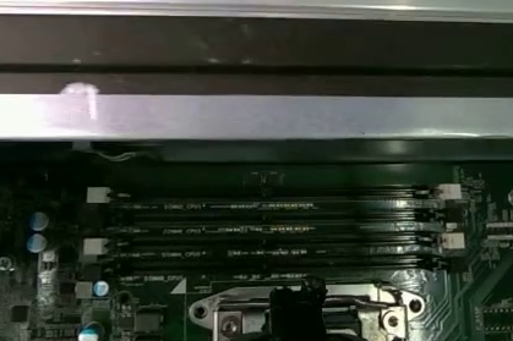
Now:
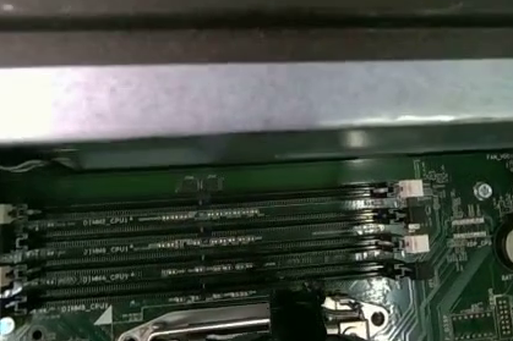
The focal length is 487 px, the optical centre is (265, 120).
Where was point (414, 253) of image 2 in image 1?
[451, 249]
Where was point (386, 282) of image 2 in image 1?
[424, 274]
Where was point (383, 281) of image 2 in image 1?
[421, 273]
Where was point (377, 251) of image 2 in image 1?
[417, 245]
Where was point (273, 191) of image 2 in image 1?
[327, 188]
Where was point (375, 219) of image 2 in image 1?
[416, 217]
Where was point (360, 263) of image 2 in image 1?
[401, 255]
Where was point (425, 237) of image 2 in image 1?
[461, 235]
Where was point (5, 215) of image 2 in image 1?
[105, 196]
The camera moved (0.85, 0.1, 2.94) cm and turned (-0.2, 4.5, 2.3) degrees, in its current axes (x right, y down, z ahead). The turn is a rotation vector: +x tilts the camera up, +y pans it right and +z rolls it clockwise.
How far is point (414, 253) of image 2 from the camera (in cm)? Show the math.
Match in image 1: (451, 249)
Lens distortion: small
Corrected for the turn = (451, 249) rotated by (0.2, -4.5, -2.3) degrees = (413, 237)
Disparity in y = 237 − 253 = -16 px
Pixels from centre = 237 − 120 = 117 px
Depth = (focal length × move down − pixels from centre × move ahead) / disparity = (487 × 0.1 − 117 × 2.94) / (-16) = (48.7 − 343.98) / (-16) = -295.28 / (-16) = 18.5 cm
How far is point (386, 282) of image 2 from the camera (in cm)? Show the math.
Match in image 1: (424, 274)
Lens distortion: small
Corrected for the turn = (424, 274) rotated by (0.2, -4.5, -2.3) degrees = (388, 263)
Disparity in y = 263 − 282 = -19 px
Pixels from centre = 263 − 120 = 143 px
Depth = (focal length × move down − pixels from centre × move ahead) / disparity = (487 × 0.1 − 143 × 2.94) / (-19) = (48.7 − 420.42) / (-19) = -371.72 / (-19) = 19.6 cm
